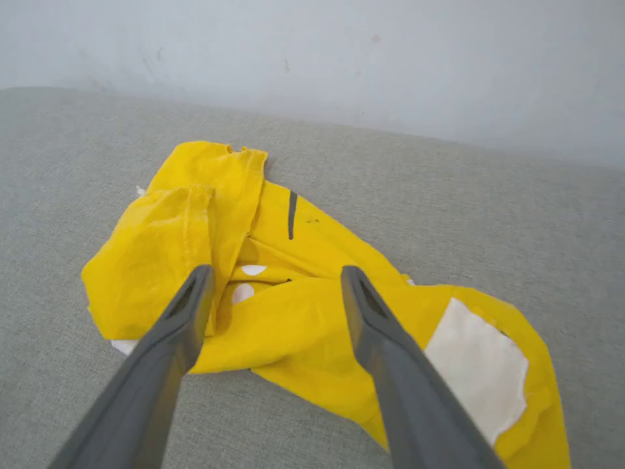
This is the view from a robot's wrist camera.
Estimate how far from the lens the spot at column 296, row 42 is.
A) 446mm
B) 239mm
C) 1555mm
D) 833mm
A

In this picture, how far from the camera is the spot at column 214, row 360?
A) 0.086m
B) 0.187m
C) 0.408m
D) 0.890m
B

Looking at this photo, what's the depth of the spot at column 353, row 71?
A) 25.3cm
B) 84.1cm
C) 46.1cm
C

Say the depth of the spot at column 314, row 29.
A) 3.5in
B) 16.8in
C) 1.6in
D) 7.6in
B

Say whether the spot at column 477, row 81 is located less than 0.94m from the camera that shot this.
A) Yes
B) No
A

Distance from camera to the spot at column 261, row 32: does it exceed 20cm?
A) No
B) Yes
B

